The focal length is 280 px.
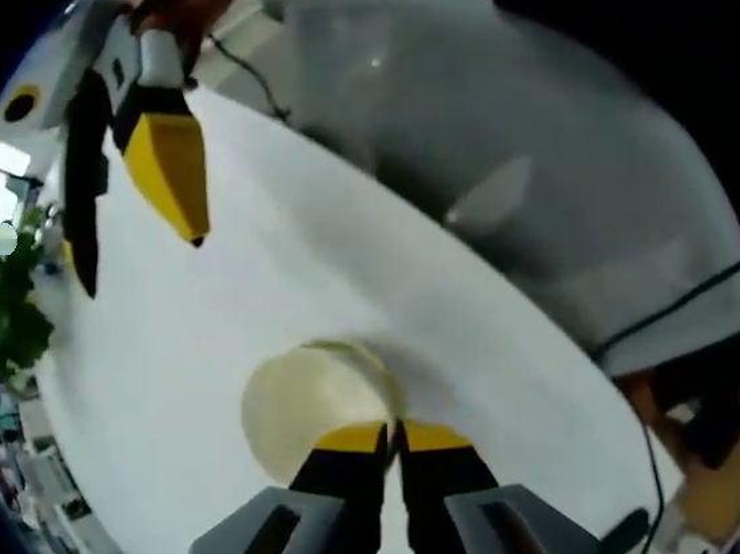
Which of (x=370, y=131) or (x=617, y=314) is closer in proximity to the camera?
(x=617, y=314)

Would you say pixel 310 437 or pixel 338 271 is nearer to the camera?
pixel 310 437

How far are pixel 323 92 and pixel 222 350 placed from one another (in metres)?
0.280

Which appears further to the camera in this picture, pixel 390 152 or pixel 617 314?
pixel 390 152

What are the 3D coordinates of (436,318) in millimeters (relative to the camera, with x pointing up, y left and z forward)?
(-33, -53, 222)

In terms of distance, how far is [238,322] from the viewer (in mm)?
253

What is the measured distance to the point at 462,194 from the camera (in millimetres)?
236

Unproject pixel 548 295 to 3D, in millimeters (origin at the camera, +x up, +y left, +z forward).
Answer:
(-14, -161, 221)

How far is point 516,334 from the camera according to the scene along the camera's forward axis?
8.20 inches

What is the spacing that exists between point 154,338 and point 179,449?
14.3 cm

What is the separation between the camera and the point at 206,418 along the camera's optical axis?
0.245 meters

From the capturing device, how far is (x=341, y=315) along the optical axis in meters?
0.236

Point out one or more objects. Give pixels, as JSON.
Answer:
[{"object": "cream paper cup", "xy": [309, 402]}]

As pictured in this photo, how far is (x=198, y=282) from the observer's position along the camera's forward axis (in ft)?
0.886

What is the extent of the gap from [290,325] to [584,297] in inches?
10.26

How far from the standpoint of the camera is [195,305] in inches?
10.49

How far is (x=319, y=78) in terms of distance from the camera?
24.1 centimetres

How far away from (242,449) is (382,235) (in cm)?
25.5
